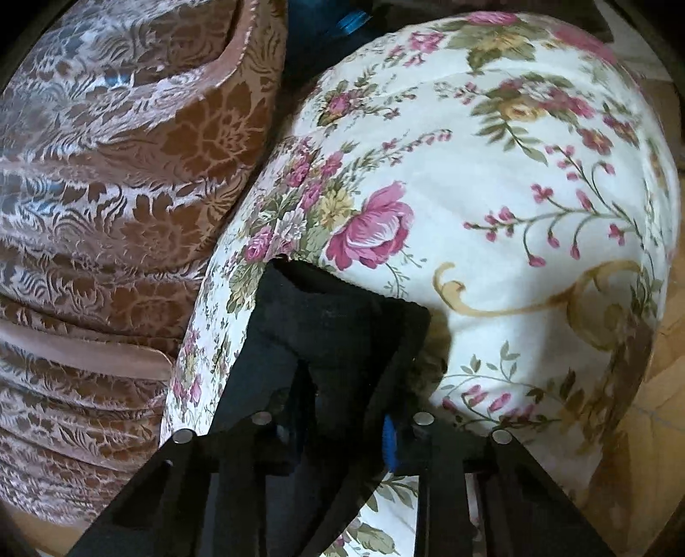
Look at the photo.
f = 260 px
- How far does the camera sit from the spot at pixel (326, 395)? Tell me briefly.
- The camera is 10.6 cm from the spot at pixel (326, 395).
- How far does the camera sit from the spot at pixel (454, 287)? Tell me briefly.
- The camera is 10.5 cm from the spot at pixel (454, 287).
- How far does the camera sit from the spot at pixel (495, 439)? Tell me briefly.
- The camera is 6.4 cm from the spot at pixel (495, 439).
- How far does the camera sit from the spot at pixel (545, 377)? Tell me briefly.
- The camera is 6.9 cm from the spot at pixel (545, 377).
- How far does the camera sit from the spot at pixel (175, 443)? Tell me briefly.
- The camera is 6.2 cm from the spot at pixel (175, 443).
- How far does the camera sit from the spot at pixel (212, 245)? Tell me briefly.
- The camera is 52.3 cm from the spot at pixel (212, 245).
- Please tell me the depth of the spot at pixel (371, 194) as seen from the camera. Tell me briefly.
- Depth: 16.8 cm.
